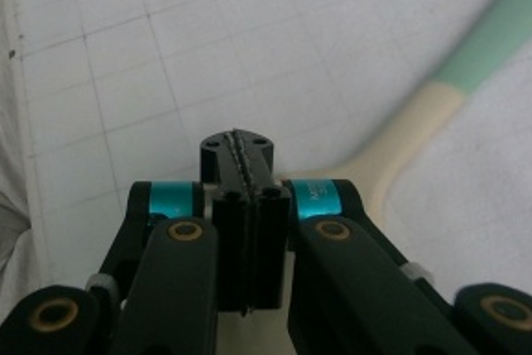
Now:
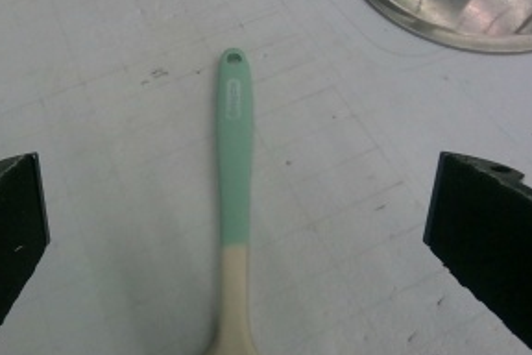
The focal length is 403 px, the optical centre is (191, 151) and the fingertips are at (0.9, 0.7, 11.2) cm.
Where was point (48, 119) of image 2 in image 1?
[295, 1]
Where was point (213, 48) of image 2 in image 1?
out of view
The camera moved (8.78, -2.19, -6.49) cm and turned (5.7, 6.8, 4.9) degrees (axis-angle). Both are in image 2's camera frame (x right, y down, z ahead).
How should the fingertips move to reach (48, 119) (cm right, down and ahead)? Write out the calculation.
Same point in image 1: (295, 1)
Lens distortion: small
Without the rotation = (295, 1) rotated by (-5.7, -6.8, -4.9) degrees = (232, 42)
Disparity in x = 232 − 48 = 184 px
Pixels from centre = 232 − 191 = 41 px
Depth = (focal length × move right − pixels from centre × move ahead) ÷ disparity = (403 × 8.78 − 41 × (-6.49)) ÷ 184 = (3538.34 − (-266.09)) ÷ 184 = 3804.43 ÷ 184 = 20.7 cm
Right of the camera = (x − centre x) × depth ÷ focal length = (48 − 191) × 20.7 ÷ 403 = -7.3 cm
Down from the camera = (y − centre y) × depth ÷ focal length = (119 − 151) × 20.7 ÷ 403 = -1.6 cm
Offset = (right, down, depth) − fingertips = (-7.3, -1.6, 20.7) − (0.9, 0.7, 11.2) = (-8.2, -2.3, 9.5) cm
Between the fingers? no
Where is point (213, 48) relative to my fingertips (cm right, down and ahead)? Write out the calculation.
Same point in image 1: out of view, so can't triangulate
Estimated depth ≈ 22.1 cm
Right of the camera = (x − centre x) × depth ÷ focal length = (213 − 191) × 22.1 ÷ 403 = 1.2 cm
Down from the camera = (y − centre y) × depth ÷ focal length = (48 − 151) × 22.1 ÷ 403 = -5.6 cm
Offset = (right, down, depth) − fingertips = (1.2, -5.6, 22.1) − (0.9, 0.7, 11.2) = (0.3, -6.3, 10.9) cm
Between the fingers? no
